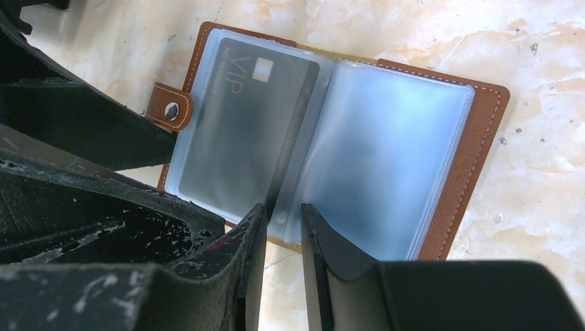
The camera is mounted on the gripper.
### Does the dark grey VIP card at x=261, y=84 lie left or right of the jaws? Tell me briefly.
Confirmed: left.

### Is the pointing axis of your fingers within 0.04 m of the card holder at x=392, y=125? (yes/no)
no

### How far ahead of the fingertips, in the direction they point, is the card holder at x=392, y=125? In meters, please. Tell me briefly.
About 0.027 m along the axis.

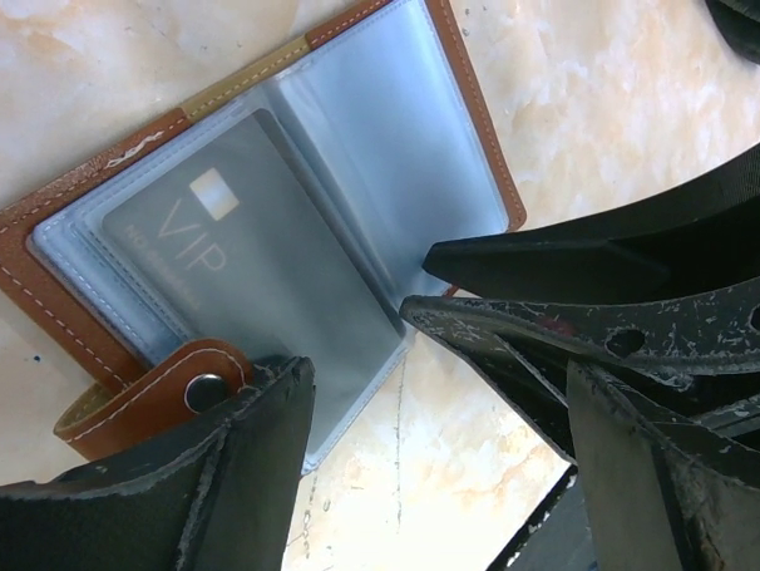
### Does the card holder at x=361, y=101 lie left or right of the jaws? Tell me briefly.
Confirmed: left.

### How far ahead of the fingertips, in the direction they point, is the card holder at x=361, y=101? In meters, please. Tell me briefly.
About 0.077 m along the axis.

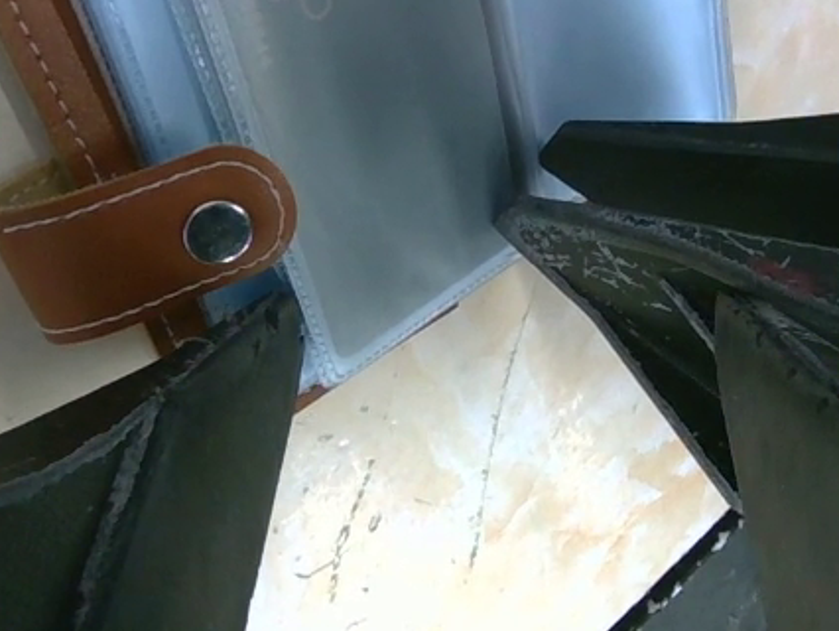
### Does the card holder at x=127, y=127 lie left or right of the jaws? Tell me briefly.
Confirmed: left.

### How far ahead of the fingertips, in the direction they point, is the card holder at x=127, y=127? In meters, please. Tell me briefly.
About 0.006 m along the axis.

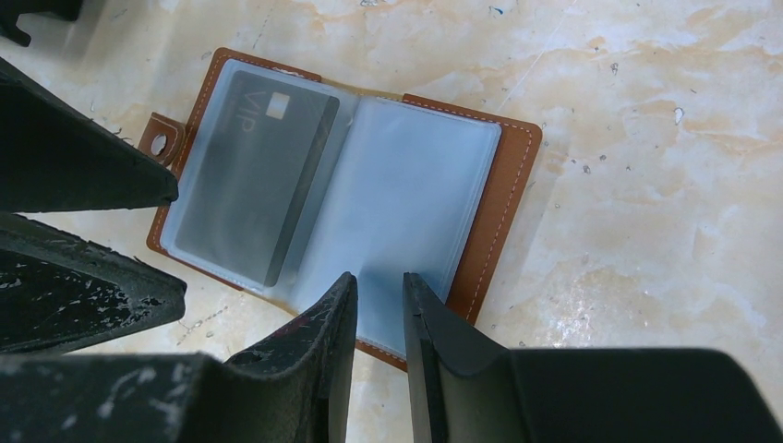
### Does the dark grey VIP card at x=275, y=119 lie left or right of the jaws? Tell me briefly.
Confirmed: left.

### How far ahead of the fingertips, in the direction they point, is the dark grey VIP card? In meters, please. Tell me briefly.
About 0.070 m along the axis.

